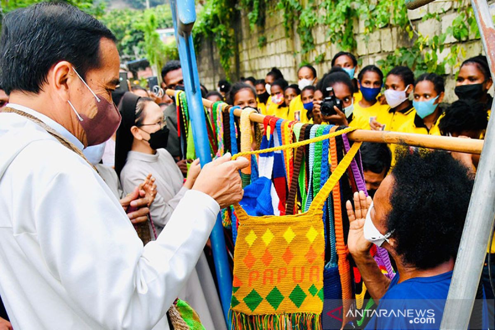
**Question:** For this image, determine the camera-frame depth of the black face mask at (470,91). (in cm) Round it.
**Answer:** 270 centimeters

